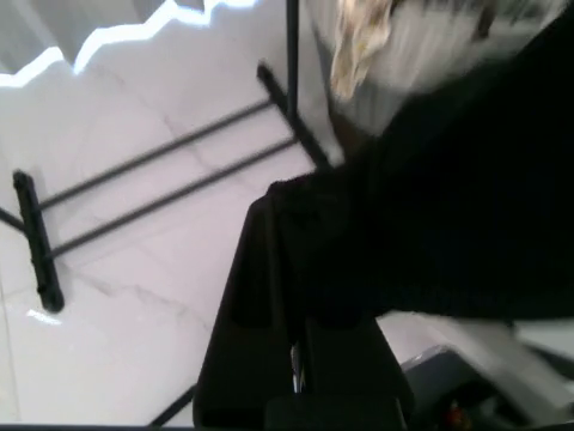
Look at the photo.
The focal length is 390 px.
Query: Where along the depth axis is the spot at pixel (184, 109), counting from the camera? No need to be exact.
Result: 106 centimetres
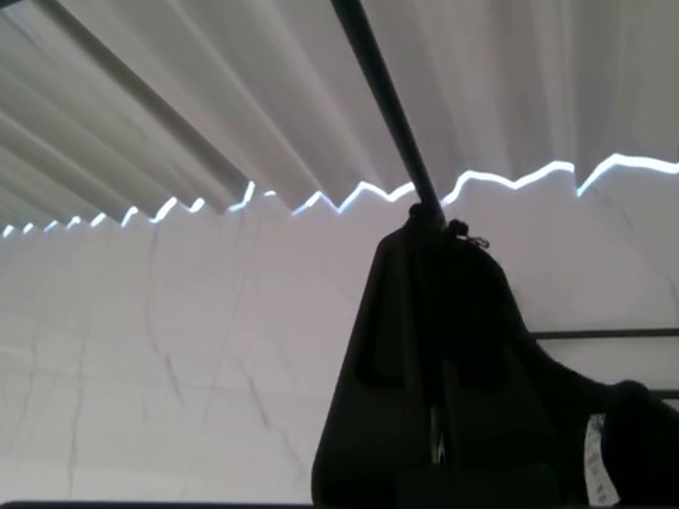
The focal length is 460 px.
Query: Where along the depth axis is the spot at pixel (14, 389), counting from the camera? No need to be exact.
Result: 188 centimetres
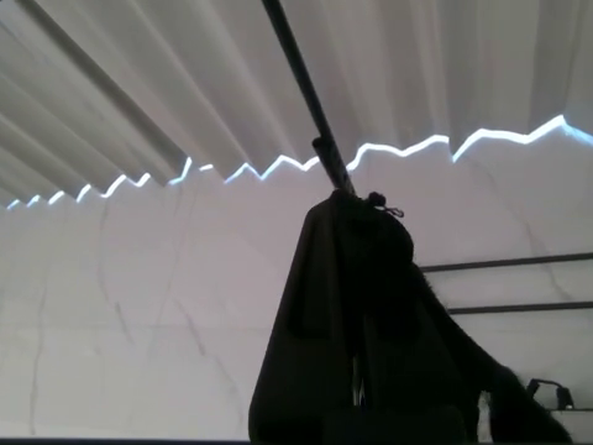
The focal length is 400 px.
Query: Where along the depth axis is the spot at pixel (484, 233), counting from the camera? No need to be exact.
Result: 125 centimetres
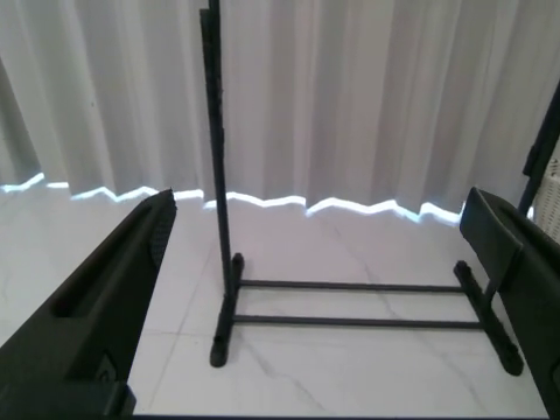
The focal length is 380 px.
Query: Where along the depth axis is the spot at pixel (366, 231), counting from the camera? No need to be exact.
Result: 140 centimetres
